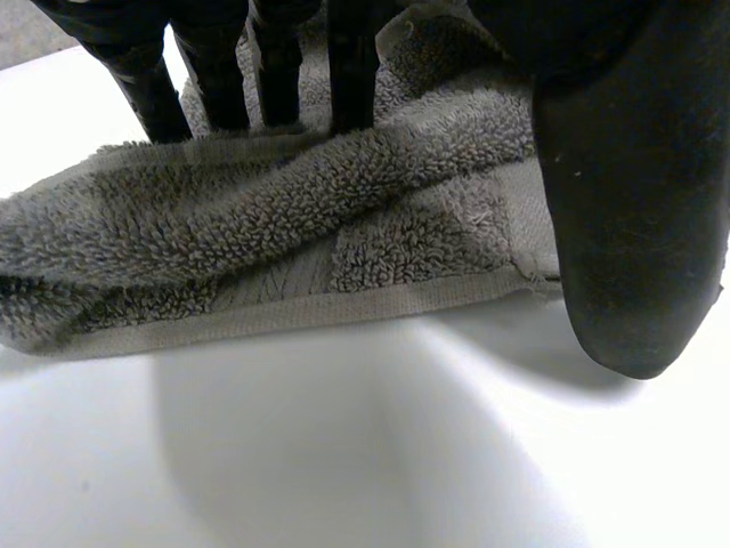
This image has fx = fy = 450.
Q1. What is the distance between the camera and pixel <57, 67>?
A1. ~46.7 centimeters

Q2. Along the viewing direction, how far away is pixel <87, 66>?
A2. ~46.3 centimeters

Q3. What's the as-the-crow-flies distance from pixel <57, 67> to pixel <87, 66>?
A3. ~3.4 centimeters

